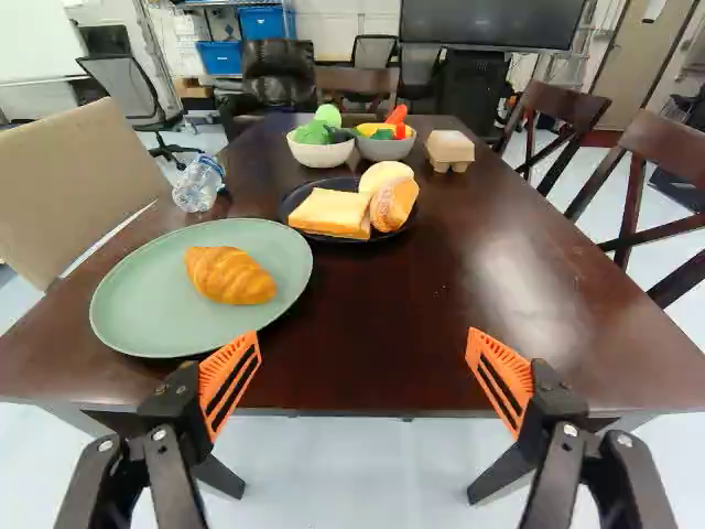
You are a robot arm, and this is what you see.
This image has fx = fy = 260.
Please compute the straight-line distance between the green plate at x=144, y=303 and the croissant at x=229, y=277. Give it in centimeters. 10.9 cm.
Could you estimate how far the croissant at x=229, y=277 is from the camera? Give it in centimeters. 29.7 cm.
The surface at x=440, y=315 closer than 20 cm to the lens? No.
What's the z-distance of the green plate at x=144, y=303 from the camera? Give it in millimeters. 305 mm.
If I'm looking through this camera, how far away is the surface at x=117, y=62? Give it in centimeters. 176.5 cm.
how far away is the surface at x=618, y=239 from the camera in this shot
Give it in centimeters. 60.6 cm.
